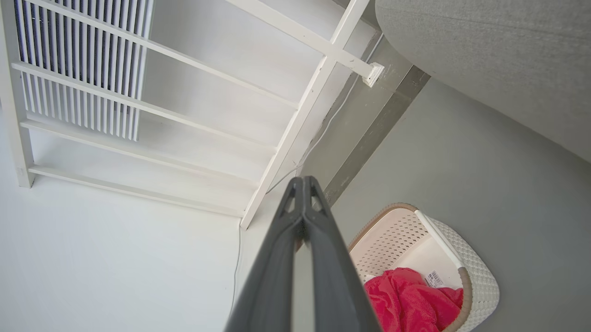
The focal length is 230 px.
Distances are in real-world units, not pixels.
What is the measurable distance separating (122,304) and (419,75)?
1319 mm

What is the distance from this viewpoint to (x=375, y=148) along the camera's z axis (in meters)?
0.735

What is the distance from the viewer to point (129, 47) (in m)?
0.620

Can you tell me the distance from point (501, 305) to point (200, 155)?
110.0 cm

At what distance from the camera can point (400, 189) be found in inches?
23.91

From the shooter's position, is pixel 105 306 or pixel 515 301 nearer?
pixel 515 301

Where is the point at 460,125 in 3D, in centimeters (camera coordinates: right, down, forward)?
(37.3, -9.2, 50.3)

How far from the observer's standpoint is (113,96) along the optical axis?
2.199ft

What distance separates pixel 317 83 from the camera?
0.722 m

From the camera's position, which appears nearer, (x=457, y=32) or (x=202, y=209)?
(x=457, y=32)

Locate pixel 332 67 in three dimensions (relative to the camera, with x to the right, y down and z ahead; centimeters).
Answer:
(11.8, -30.6, 70.0)

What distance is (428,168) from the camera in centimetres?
54.8

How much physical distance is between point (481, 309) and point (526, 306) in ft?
0.328

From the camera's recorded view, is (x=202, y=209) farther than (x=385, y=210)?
Yes

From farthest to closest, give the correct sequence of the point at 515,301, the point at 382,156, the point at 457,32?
1. the point at 382,156
2. the point at 515,301
3. the point at 457,32

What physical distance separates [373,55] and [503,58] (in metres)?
0.691

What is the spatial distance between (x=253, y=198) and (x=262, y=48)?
612 millimetres

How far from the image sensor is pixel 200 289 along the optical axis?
3.273 feet

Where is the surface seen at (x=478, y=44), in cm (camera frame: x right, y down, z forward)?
(16.6, -11.0, 19.7)

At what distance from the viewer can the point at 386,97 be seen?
2.156 ft

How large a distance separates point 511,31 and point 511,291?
1.291 ft

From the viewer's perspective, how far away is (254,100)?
3.222ft

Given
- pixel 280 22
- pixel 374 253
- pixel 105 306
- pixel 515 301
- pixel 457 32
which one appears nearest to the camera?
pixel 457 32
